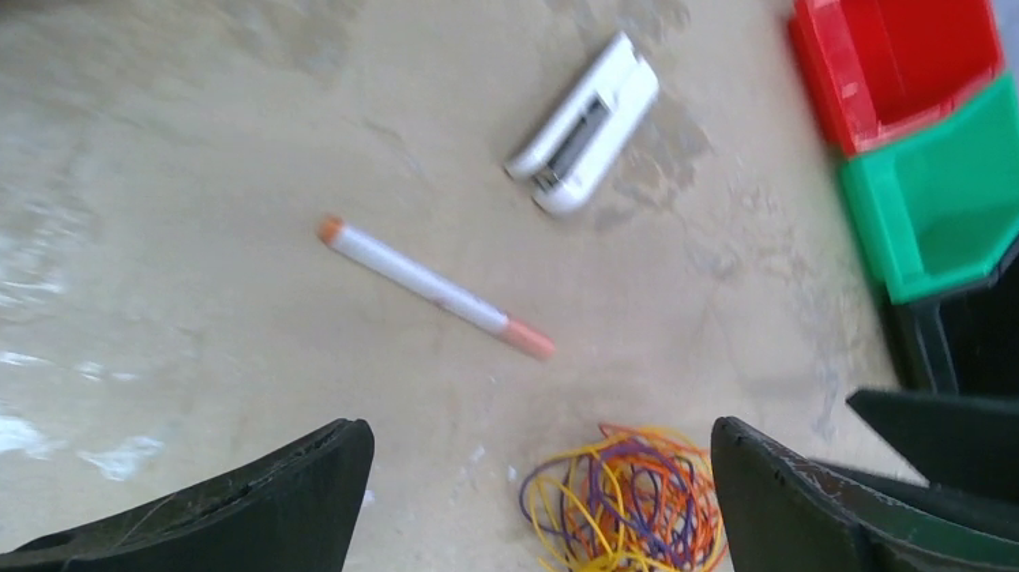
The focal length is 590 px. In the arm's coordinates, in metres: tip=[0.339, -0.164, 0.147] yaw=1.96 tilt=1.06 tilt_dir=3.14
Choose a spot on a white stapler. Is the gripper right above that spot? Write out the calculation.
White stapler: pixel (566, 160)
Spot straight below the gripper: (377, 416)
Gap right in the image ≈ 0.080 m
Gap up in the image ≈ 0.126 m
Image right, in the arm's axes = (cos(yaw), sin(yaw)) = (cos(1.96), sin(1.96)) = (-0.379, 0.925)
Image up, in the arm's axes = (-sin(yaw), cos(yaw)) = (-0.925, -0.379)
Move = gap right × image right + gap up × image up = 0.080 × (-0.379, 0.925) + 0.126 × (-0.925, -0.379) = (-0.147, 0.026) m
Target = tip + move = (0.339, -0.164) + (-0.147, 0.026) = (0.192, -0.138) m
Distance to move = √((-0.147)² + 0.026²) = 0.149 m
Lined up (within 0.02 m)? 0.149 ≥ 0.02, so no
